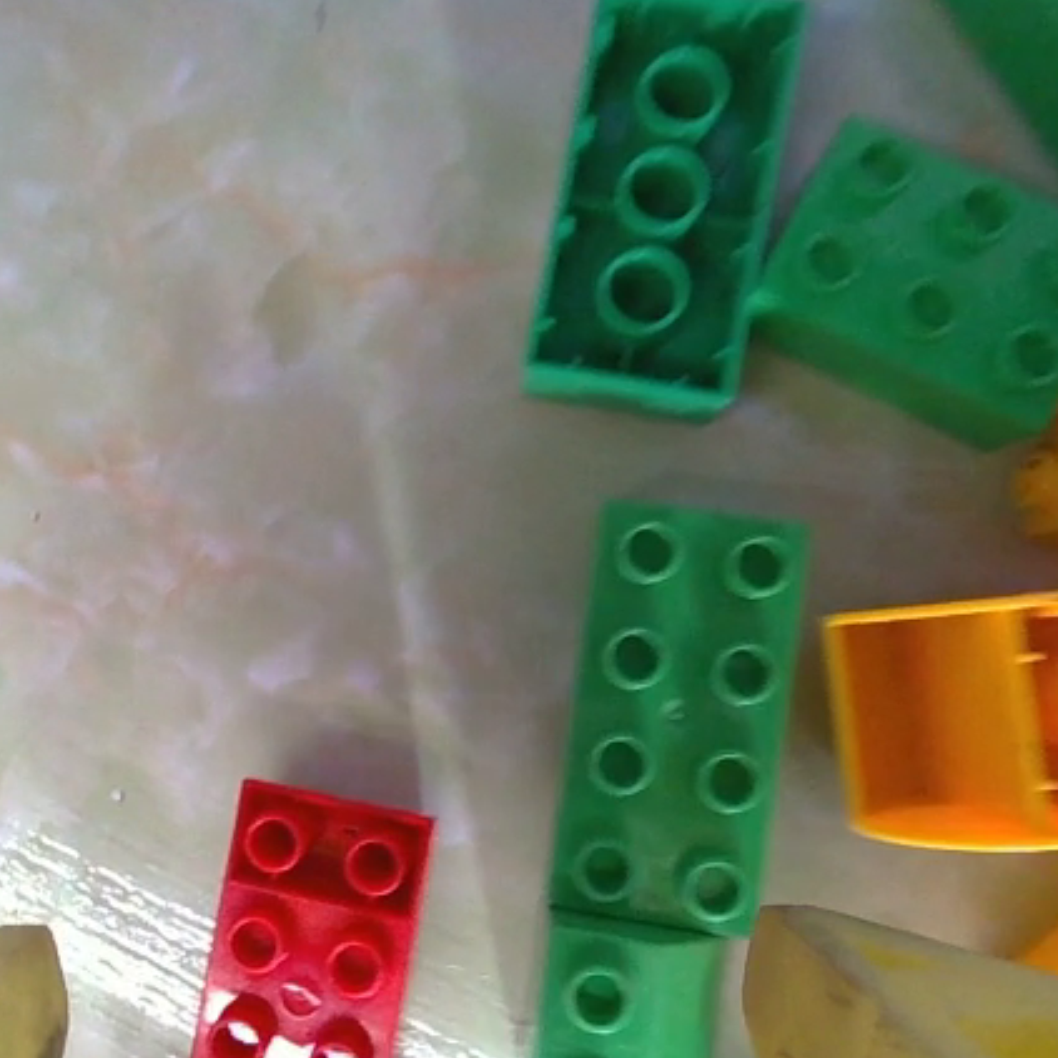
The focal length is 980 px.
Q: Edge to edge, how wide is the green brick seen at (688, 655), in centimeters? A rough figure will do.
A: around 3 centimeters
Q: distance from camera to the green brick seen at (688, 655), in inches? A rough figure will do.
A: around 6 inches
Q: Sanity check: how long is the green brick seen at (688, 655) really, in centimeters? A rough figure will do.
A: around 6 centimeters
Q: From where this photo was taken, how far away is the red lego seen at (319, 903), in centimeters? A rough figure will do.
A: around 15 centimeters
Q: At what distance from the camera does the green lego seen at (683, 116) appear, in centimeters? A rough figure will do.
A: around 15 centimeters
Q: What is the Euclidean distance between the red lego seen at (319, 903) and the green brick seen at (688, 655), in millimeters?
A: around 69 millimeters
